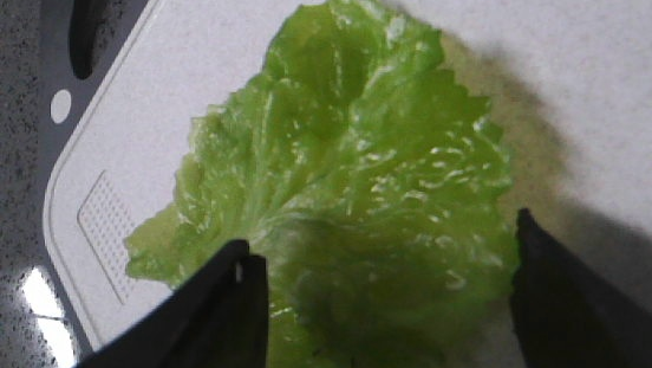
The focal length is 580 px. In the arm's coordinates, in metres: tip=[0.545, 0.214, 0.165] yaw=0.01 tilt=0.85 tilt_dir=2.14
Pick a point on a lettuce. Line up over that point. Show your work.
Lettuce: at (358, 167)
Going straight down, the gripper lands at: (393, 279)
Offset right in the picture: about -0.009 m
Offset up in the picture: about 0.025 m
Picture right, in the arm's axes = (cos(yaw), sin(yaw)) = (cos(0.01), sin(0.01)) = (1.000, 0.010)
Picture up, in the arm's axes = (-sin(yaw), cos(yaw)) = (-0.010, 1.000)
Move = offset right * picture right + offset up * picture up = -0.009 * (1.000, 0.010) + 0.025 * (-0.010, 1.000) = (-0.009, 0.025) m
New position = tip + move = (0.545, 0.214) + (-0.009, 0.025) = (0.536, 0.239) m
Distance to move = sqrt((-0.009)^2 + 0.025^2) = 0.027 m
Already lined up (within 0.02 m)? 0.027 >= 0.02, so no
